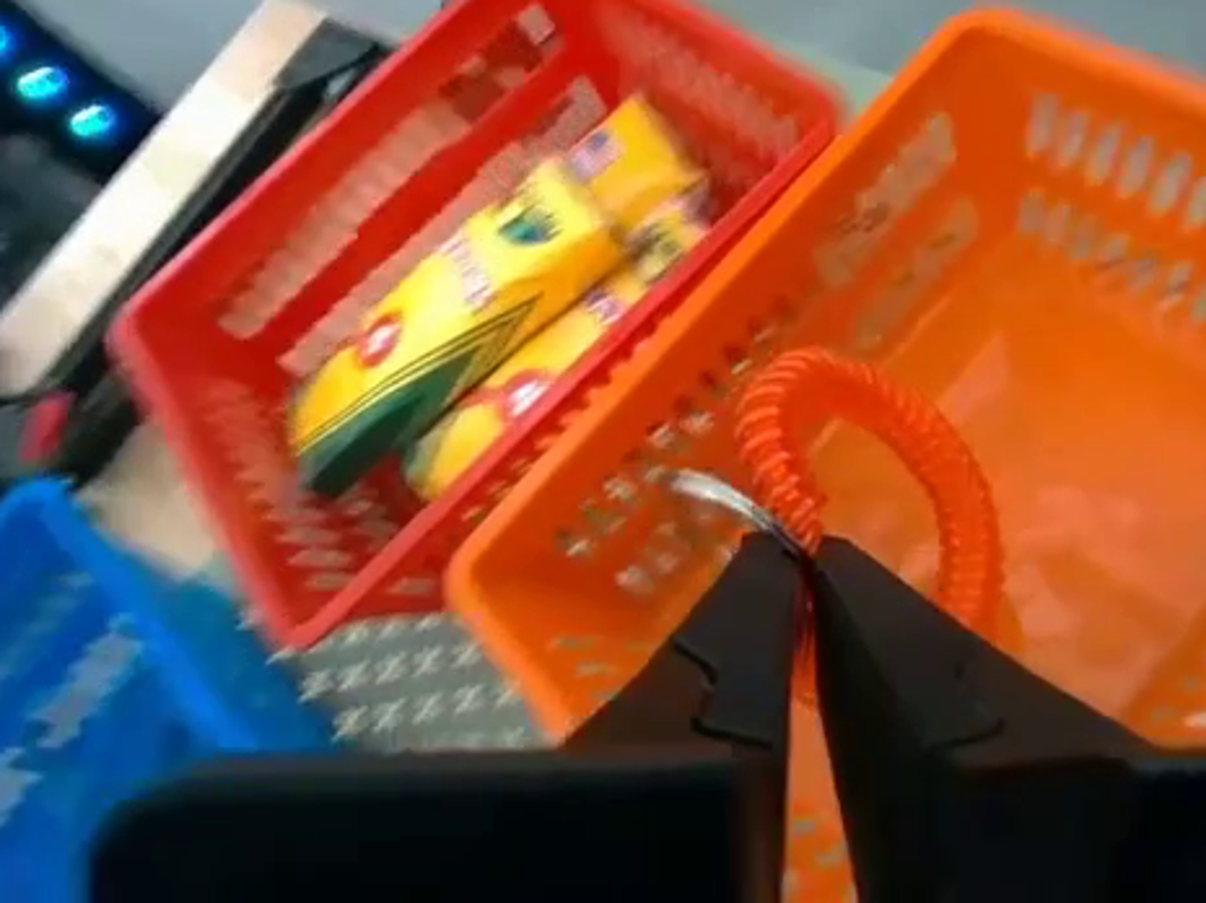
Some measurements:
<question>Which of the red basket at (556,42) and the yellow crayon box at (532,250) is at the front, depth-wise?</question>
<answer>the yellow crayon box</answer>
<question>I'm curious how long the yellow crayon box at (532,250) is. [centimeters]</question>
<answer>9.5 cm</answer>
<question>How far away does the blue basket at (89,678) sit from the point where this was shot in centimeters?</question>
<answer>22.2 cm</answer>
